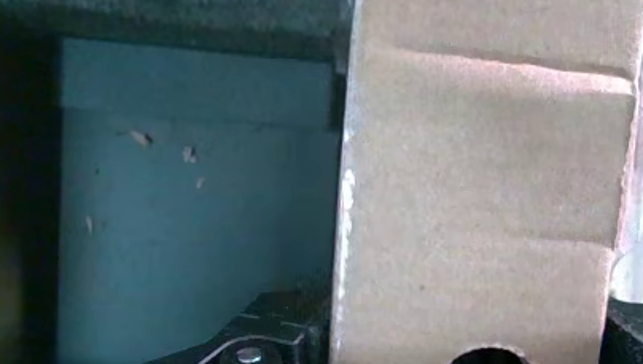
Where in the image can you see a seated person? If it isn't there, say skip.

skip

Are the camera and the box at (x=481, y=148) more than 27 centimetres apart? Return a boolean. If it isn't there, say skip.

false

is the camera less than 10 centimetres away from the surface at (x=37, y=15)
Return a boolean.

false

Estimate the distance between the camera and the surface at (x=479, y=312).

Close to 12.3 centimetres.

